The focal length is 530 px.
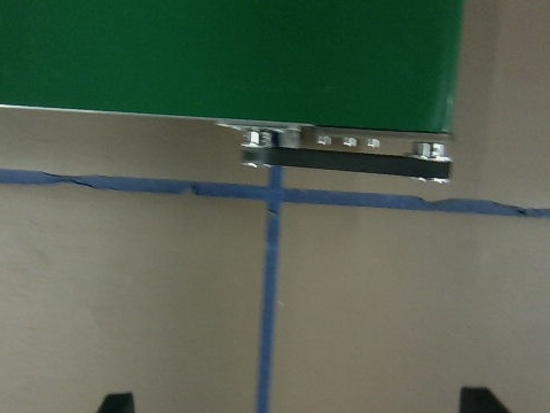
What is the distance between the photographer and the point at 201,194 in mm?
377

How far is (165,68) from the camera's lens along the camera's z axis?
29.0 cm

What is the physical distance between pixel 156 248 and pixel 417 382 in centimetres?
22.2

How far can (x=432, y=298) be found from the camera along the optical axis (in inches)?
15.62

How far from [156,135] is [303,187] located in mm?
109

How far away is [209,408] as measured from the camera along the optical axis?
1.329 feet

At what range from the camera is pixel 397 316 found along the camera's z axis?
1.306ft

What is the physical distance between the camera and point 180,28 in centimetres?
28.8

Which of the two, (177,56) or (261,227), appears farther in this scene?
(261,227)

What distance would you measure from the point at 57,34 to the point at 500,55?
0.936 feet

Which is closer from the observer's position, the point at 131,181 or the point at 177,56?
the point at 177,56

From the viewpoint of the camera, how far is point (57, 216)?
37.5 cm

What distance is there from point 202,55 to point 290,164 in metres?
0.08

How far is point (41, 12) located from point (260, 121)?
0.434ft

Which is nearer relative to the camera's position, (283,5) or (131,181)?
(283,5)

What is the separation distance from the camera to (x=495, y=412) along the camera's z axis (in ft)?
0.43

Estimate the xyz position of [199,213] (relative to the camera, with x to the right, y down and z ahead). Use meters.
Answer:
(-0.054, 0.005, 0.379)

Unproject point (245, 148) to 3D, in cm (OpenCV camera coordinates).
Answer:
(-1.8, -3.6, 33.2)

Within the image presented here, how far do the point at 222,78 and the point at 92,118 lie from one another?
4.81 inches

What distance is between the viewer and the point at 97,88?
29.0 centimetres

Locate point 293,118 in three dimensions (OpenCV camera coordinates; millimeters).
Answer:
(10, -49, 296)
